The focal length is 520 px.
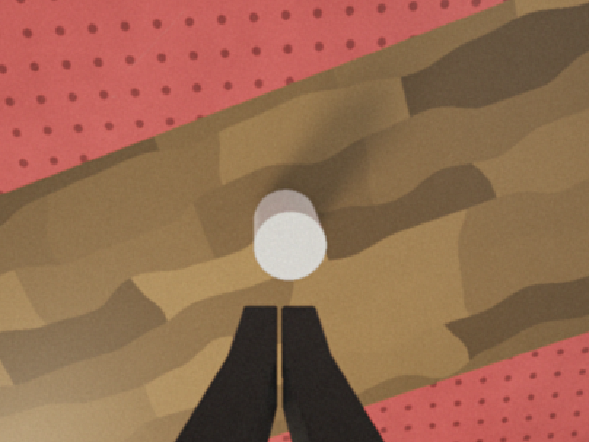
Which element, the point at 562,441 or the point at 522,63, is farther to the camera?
the point at 562,441

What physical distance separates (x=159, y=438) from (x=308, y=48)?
1.241 ft

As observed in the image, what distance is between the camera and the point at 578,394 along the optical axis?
1.669 ft

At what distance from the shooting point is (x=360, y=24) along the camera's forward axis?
15.37 inches

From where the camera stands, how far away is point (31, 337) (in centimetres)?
44.9

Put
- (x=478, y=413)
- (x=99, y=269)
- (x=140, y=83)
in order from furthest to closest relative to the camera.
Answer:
(x=478, y=413), (x=99, y=269), (x=140, y=83)

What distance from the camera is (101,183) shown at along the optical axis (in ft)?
1.353

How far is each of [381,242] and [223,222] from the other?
0.443ft

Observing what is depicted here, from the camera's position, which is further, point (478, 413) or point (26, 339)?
point (478, 413)

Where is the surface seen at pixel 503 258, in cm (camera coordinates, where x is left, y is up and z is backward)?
(-18.2, -3.3, -45.8)

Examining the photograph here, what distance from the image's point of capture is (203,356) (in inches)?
18.39

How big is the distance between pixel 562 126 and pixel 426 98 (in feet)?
0.377

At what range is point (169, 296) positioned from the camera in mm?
447

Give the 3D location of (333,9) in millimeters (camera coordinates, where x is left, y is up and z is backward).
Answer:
(-28, 157, -386)

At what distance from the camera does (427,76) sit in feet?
1.330

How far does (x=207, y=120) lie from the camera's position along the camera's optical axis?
0.403 metres

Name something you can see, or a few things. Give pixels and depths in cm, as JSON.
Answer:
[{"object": "cylinder", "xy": [287, 235], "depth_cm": 37.0}]

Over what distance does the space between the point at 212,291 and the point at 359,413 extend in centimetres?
36.9
